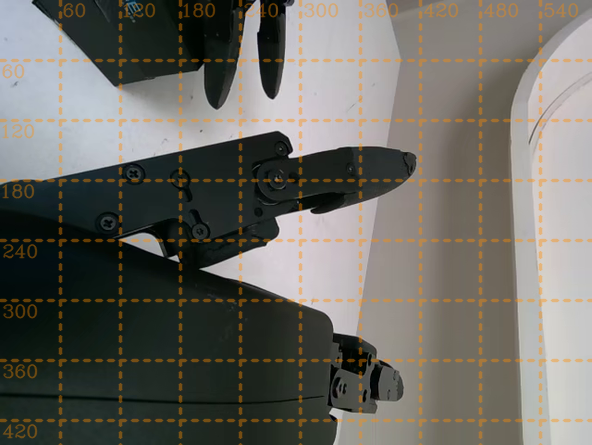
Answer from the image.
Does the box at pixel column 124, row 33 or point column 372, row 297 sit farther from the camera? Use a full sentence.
Between the box at pixel column 124, row 33 and point column 372, row 297, the more distant from the lens is point column 372, row 297.
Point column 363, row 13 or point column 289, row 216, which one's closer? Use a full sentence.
Comparing point column 289, row 216 and point column 363, row 13, the smaller distance from the camera belongs to point column 289, row 216.
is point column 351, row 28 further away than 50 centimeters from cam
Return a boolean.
true
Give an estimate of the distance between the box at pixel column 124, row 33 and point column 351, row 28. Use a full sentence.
distance from the box at pixel column 124, row 33 to point column 351, row 28 is roughly 52.9 centimeters
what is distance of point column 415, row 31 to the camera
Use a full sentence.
The depth of point column 415, row 31 is 108.1 centimeters.
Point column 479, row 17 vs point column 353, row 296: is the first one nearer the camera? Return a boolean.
false
